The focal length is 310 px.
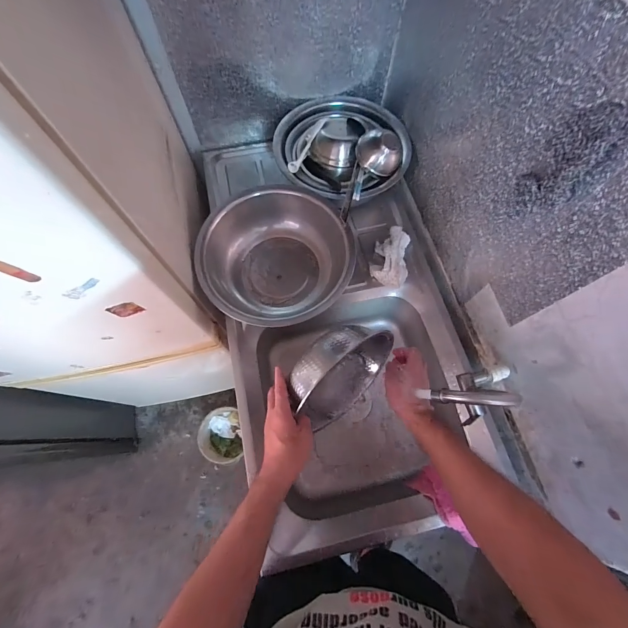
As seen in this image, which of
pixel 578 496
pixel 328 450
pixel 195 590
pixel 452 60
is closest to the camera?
pixel 195 590

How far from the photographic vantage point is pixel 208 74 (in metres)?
0.72

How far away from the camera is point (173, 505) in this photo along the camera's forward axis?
50.05 inches

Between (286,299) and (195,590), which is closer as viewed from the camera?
(195,590)

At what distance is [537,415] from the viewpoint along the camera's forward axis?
54.6cm

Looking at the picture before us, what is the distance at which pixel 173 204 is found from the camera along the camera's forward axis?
62.9 centimetres

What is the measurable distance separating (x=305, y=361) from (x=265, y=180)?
61.2 centimetres

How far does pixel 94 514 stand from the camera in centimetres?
125.8

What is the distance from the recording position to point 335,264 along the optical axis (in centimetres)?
70.0

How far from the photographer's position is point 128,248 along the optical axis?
0.39 m

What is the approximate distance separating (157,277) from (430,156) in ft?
2.11

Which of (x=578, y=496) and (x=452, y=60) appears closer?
(x=578, y=496)

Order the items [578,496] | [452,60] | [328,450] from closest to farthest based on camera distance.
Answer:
1. [578,496]
2. [452,60]
3. [328,450]

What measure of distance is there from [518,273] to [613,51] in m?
0.29

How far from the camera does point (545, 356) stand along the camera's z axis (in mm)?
498

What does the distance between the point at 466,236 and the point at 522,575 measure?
1.800ft

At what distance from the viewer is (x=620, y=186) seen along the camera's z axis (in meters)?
0.35

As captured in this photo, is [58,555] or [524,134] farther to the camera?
[58,555]

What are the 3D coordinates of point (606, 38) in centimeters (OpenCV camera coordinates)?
(31.6, -29.8, 33.1)

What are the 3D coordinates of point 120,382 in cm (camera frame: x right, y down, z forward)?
(-77.5, 27.2, 122.4)

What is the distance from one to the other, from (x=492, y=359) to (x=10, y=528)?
6.219 feet

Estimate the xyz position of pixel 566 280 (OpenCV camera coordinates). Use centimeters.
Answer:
(35.8, -4.8, 43.3)

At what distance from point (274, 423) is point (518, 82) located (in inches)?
24.24
